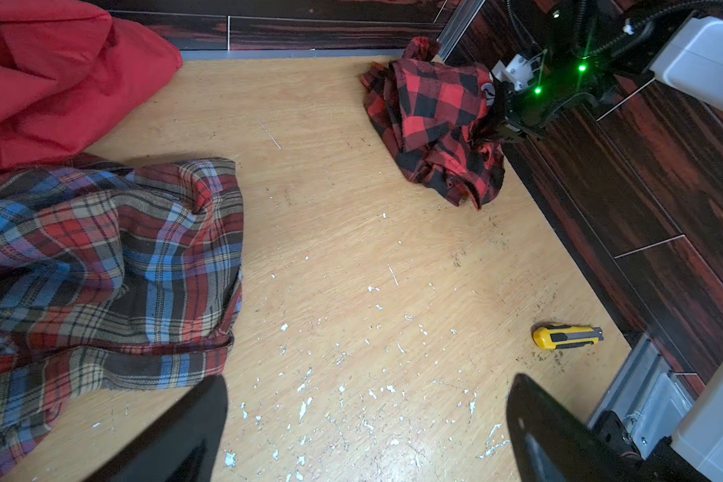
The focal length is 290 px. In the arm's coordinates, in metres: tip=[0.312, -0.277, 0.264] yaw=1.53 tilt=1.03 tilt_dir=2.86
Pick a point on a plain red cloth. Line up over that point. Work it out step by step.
Plain red cloth: pixel (41, 74)
Spot straight below the gripper: (261, 399)
Error right in the image ≈ -0.228 m
Error up in the image ≈ 0.227 m
Image right, in the arm's axes = (cos(yaw), sin(yaw)) = (cos(1.53), sin(1.53)) = (0.041, 0.999)
Image up, in the arm's axes = (-sin(yaw), cos(yaw)) = (-0.999, 0.041)
Move = error right × image right + error up × image up = -0.228 × (0.041, 0.999) + 0.227 × (-0.999, 0.041) = (-0.236, -0.218) m
Target = tip + move = (0.312, -0.277) + (-0.236, -0.218) = (0.076, -0.495) m
Length of the move = √((-0.236)² + (-0.218)²) = 0.321 m
Already lined up (within 0.02 m)? 0.321 ≥ 0.02, so no
